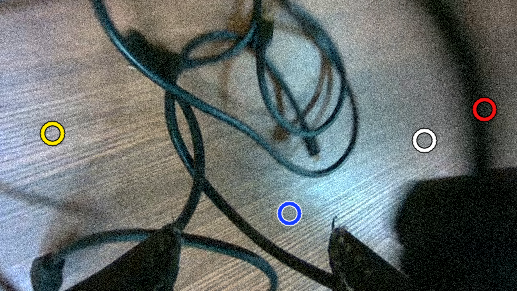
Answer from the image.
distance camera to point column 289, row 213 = 25.3 cm
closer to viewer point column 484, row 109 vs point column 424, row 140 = point column 424, row 140
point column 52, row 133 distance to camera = 15.2 cm
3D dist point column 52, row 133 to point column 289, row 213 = 19.5 cm
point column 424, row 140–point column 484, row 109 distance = 15.1 cm
